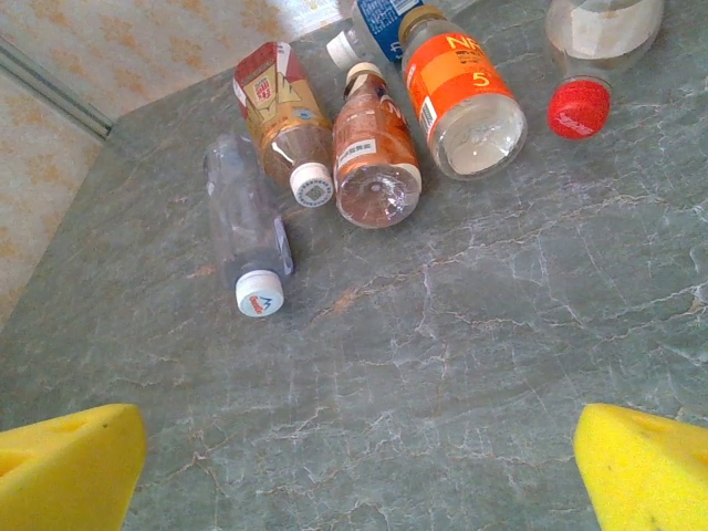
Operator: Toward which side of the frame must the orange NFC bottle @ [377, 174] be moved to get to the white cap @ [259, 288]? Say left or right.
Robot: left
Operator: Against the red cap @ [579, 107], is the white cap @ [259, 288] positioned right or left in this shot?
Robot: left
